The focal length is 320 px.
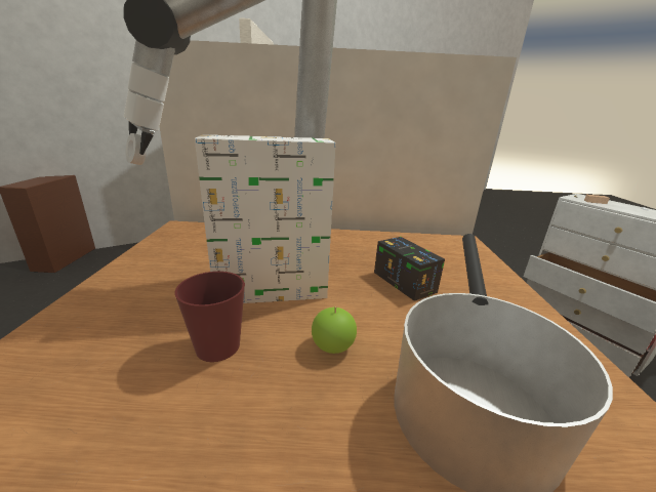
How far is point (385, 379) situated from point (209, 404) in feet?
0.763

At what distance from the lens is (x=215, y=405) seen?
0.390m

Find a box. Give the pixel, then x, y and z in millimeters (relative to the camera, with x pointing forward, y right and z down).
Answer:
[408, 268], at (620, 158, 43)

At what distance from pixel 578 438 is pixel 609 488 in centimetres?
12.4

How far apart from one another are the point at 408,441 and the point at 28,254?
2577mm

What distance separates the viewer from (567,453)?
10.91 inches

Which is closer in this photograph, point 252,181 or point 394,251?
point 252,181

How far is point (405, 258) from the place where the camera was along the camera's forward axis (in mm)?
623

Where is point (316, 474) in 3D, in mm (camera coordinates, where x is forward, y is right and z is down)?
(323, -12, 233)

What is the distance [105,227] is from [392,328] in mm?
2574

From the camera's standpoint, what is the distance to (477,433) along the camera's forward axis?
0.926 feet

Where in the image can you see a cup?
(213,320)

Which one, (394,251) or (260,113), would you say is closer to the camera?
(394,251)

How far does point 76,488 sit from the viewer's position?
30.1 centimetres

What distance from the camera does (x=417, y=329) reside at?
431mm

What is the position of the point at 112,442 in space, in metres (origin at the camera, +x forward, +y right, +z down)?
(0.342, -0.234, 0.213)

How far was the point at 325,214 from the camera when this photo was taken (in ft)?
1.786

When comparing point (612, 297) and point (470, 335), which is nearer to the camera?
point (470, 335)

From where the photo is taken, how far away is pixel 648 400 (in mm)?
428

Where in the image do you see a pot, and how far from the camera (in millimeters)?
[502,378], 445 millimeters
